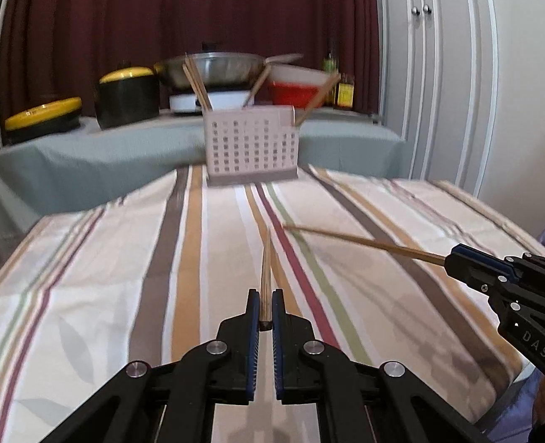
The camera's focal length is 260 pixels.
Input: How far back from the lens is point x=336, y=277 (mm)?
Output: 267
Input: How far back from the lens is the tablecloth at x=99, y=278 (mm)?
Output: 245
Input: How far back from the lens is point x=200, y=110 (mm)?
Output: 614
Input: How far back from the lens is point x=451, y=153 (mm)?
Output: 733
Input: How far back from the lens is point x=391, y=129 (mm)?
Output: 1049
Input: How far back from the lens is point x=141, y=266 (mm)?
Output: 272
